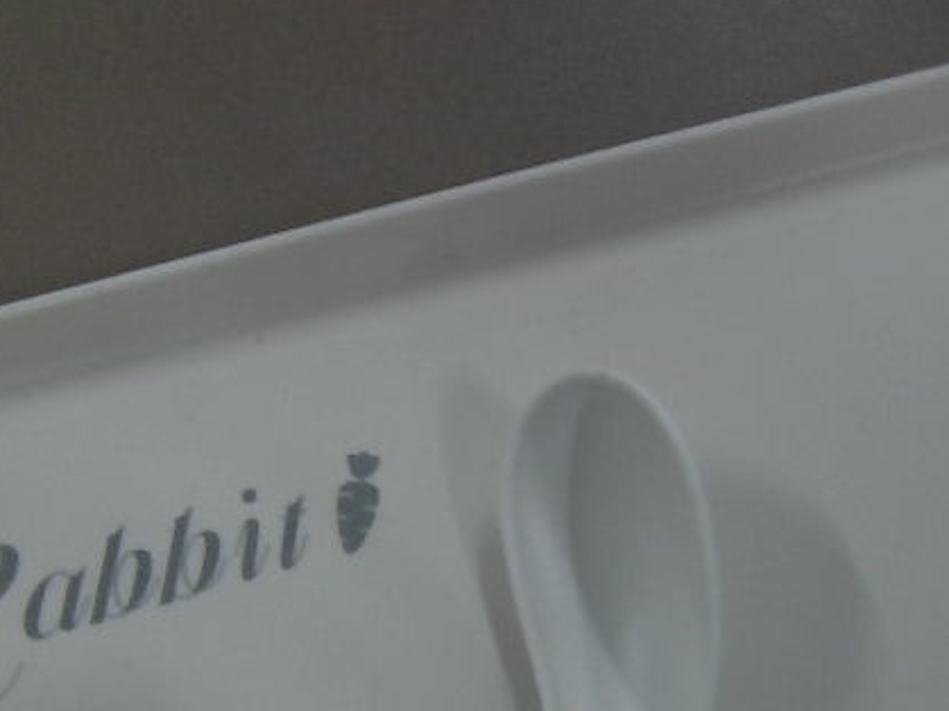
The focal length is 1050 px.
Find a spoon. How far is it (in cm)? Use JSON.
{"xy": [605, 519], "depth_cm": 17.2}
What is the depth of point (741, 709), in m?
0.17
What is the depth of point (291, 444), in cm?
17.9
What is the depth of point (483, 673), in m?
0.17
